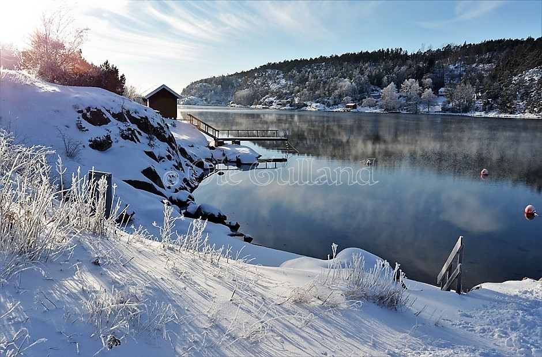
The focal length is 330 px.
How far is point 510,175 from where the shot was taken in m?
22.9

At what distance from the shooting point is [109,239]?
14.5 feet

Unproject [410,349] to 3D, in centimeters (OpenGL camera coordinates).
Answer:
(125, -153, -297)

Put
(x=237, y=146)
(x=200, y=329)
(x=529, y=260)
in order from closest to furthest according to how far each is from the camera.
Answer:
(x=200, y=329)
(x=529, y=260)
(x=237, y=146)

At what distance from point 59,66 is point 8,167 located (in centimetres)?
1948

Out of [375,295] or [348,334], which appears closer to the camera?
[348,334]

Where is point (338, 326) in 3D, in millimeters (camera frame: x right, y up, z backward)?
(657, -1449, -3238)

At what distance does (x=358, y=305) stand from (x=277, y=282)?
1.13 meters

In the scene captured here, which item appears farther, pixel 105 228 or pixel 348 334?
pixel 105 228

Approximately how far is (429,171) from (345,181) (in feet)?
24.3

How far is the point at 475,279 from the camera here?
973 cm

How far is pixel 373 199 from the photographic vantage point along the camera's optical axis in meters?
17.9

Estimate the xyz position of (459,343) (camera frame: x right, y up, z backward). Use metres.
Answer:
(1.93, -1.69, -3.40)

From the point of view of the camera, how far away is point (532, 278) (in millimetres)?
9938

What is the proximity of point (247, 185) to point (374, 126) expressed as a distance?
42477 millimetres

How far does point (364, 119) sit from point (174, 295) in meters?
73.8

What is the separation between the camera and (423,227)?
13.9 metres

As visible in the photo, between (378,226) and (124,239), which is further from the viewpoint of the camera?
(378,226)

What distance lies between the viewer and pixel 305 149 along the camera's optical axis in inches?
1387

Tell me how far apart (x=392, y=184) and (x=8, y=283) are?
20.9 meters

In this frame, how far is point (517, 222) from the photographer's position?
1473 centimetres

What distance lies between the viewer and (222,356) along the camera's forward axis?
248cm

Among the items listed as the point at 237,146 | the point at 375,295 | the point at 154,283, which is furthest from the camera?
the point at 237,146
